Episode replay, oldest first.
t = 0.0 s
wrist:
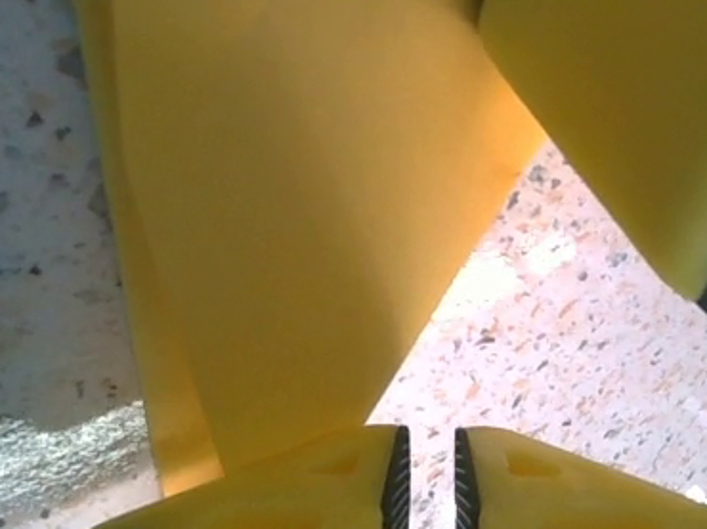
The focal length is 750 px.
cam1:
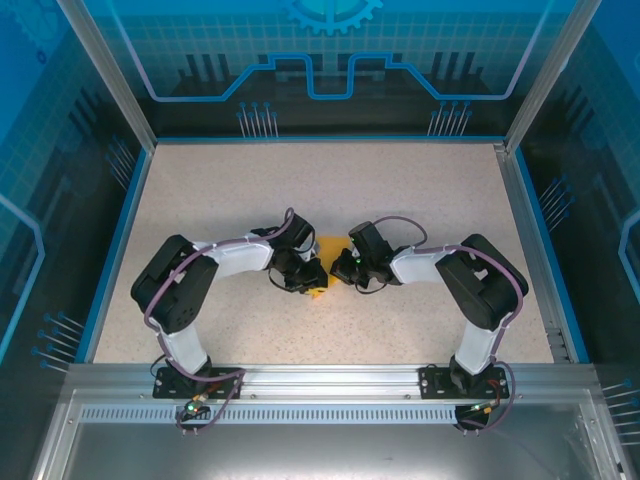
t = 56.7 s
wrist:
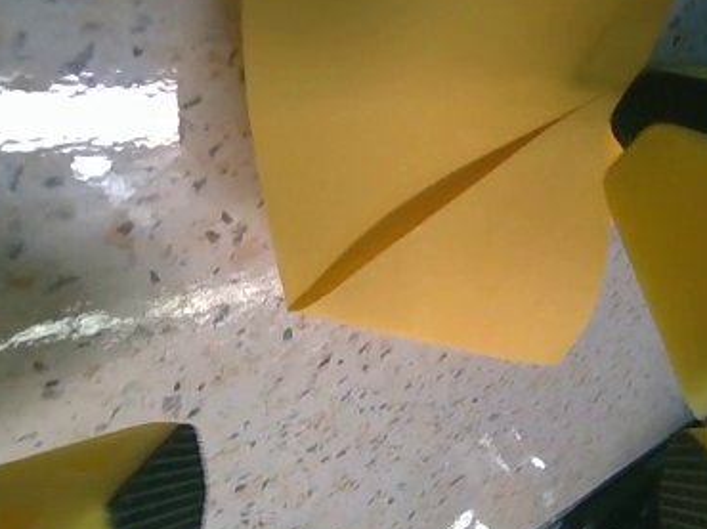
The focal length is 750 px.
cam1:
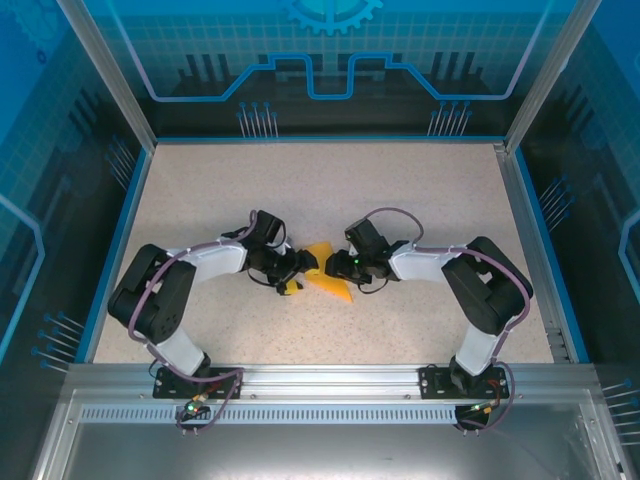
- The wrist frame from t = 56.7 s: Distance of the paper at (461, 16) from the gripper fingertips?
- I estimate 5.9 cm.
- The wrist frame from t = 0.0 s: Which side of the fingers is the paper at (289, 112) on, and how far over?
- That's 1.5 cm left.
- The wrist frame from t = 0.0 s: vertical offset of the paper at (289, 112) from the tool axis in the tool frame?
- 4.5 cm up.
